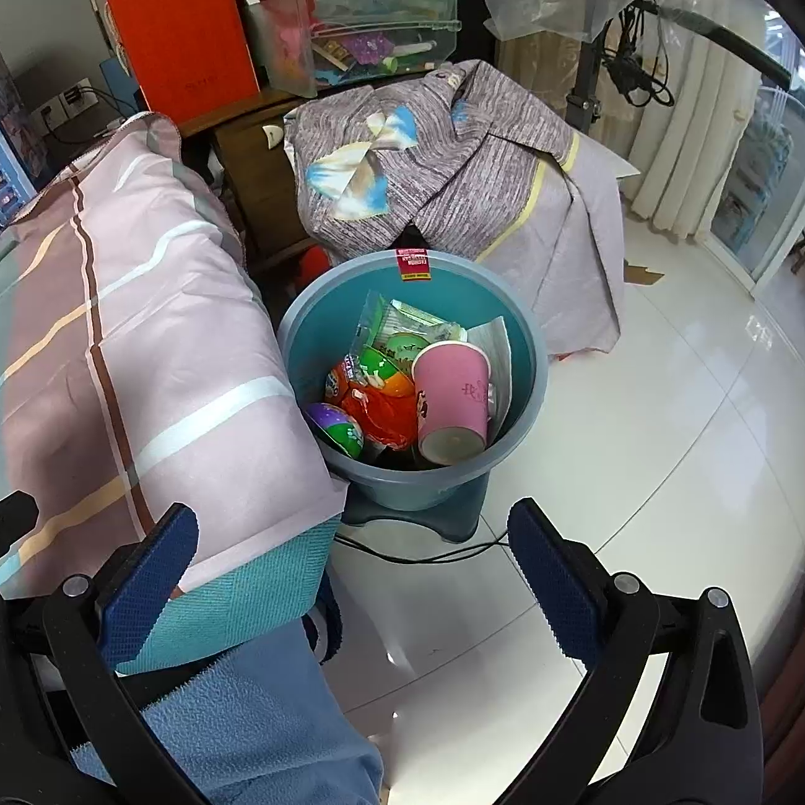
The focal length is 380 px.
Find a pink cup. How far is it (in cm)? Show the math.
Pixel: (449, 373)
Edge pixels: (417, 403), (487, 403)
Size in the image = 487 - 417 = 70 px
Real size ≈ 5.5 cm
Distance from the camera = focal length · real size / size in the image = 380 · 5.5 / 70 = 29.9 cm
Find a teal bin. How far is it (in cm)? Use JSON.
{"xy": [467, 295], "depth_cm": 36.5}
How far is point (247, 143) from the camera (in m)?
0.541
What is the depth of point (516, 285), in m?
0.457
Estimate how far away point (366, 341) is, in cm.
37.4
